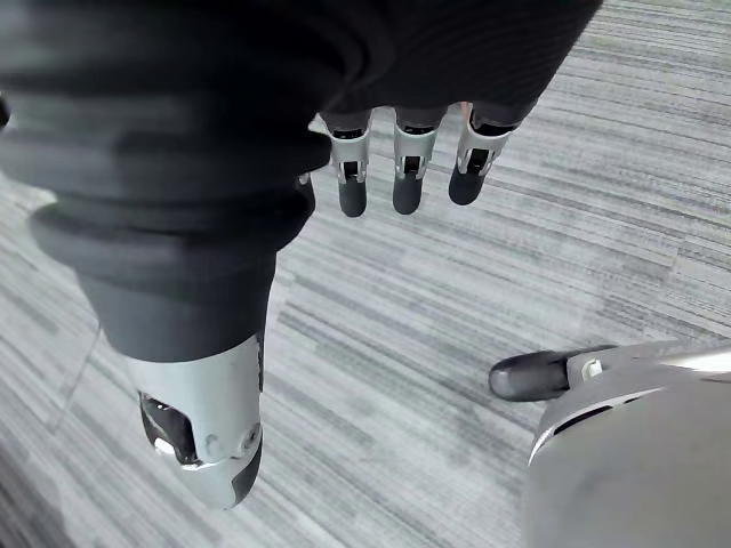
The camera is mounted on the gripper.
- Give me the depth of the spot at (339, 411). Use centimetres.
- 61.1 centimetres
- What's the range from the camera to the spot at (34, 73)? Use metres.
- 0.038 metres
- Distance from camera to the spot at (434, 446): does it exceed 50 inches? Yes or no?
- no
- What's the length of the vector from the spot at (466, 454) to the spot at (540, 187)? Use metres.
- 0.435 metres
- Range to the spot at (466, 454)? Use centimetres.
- 53.2 centimetres
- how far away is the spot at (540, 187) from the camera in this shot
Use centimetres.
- 54.8 centimetres
